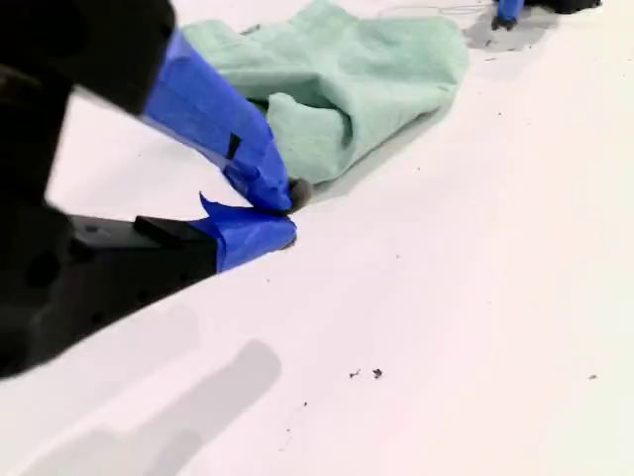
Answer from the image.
Quick one: depth of the spot at pixel (3, 425) in centimeters? A rough figure will do. Answer: About 13 cm
